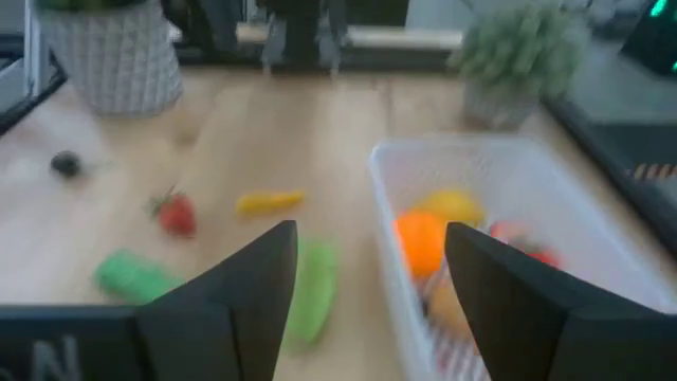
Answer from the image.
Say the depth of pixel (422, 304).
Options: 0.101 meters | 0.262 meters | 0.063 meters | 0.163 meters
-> 0.262 meters
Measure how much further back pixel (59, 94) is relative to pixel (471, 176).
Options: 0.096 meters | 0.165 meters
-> 0.165 meters
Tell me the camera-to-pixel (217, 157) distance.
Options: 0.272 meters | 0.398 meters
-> 0.398 meters
